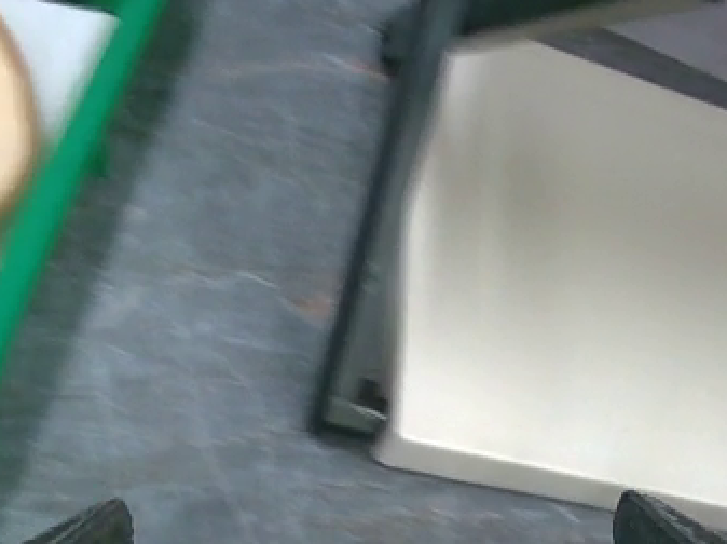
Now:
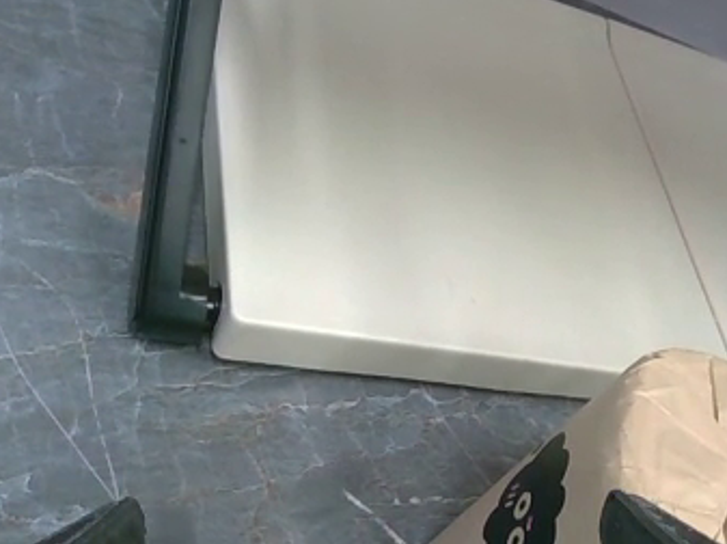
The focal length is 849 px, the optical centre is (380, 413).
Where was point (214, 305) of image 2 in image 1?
[381, 416]
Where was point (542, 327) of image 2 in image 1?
[689, 462]
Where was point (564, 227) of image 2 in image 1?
[726, 360]
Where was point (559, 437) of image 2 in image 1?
out of view
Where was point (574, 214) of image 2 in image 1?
out of view
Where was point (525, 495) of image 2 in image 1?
out of view
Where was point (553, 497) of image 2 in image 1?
out of view
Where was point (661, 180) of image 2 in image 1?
out of view
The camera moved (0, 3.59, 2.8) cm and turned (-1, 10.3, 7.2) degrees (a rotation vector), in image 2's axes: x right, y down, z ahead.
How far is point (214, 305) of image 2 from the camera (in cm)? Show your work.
Same point in image 1: (381, 416)
Lens distortion: small
Corrected for the turn = (381, 416) rotated by (1, -10.3, -7.2) degrees = (227, 411)
Shift in y = 411 - 305 = 106 px
Pixels from centre = 411 - 413 = -2 px
Depth = (focal length · move down - pixels from centre · move ahead) / shift = (849 · 3.59 - (-2) · 2.8) / 106 = (3047.91 - (-5.6)) / 106 = 3053.51 / 106 = 28.8 cm
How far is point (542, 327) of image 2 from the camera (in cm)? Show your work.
Same point in image 1: (689, 462)
Lens distortion: small
Corrected for the turn = (689, 462) rotated by (1, -10.3, -7.2) degrees = (528, 417)
Shift in y = 417 - 327 = 90 px
Pixels from centre = 417 - 413 = 4 px
Depth = (focal length · move down - pixels from centre · move ahead) / shift = (849 · 3.59 - 4 · 2.8) / 90 = (3047.91 - 11.2) / 90 = 3036.71 / 90 = 33.7 cm
